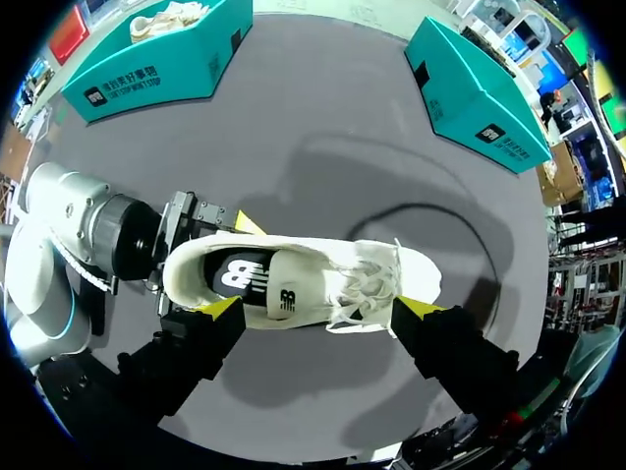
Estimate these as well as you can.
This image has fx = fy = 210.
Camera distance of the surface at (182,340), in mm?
55 mm.
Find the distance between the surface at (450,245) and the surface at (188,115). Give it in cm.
47 cm.
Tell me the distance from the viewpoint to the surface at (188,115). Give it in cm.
24 cm.
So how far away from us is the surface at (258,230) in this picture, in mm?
212 mm.
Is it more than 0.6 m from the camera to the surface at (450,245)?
No.
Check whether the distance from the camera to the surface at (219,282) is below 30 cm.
Yes.
